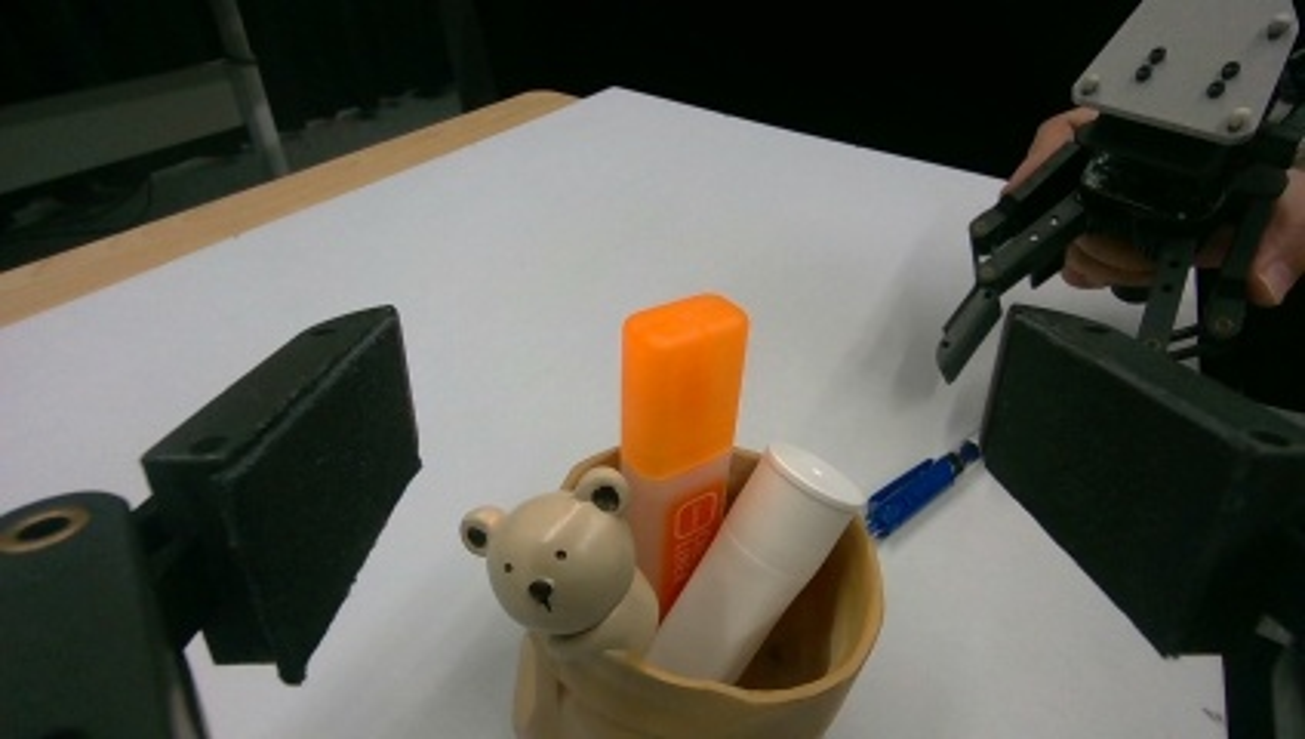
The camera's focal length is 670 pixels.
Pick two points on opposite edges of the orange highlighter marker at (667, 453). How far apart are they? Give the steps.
Physical size ≈ 2.6 cm
Opposite edges: (619, 452), (730, 455)
Size in pixels = √((730 − 619)² + (455 − 452)²) = 111 px
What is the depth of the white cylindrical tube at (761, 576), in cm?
14.7
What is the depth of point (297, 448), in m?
0.07
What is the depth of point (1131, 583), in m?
0.07
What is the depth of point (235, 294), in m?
0.35
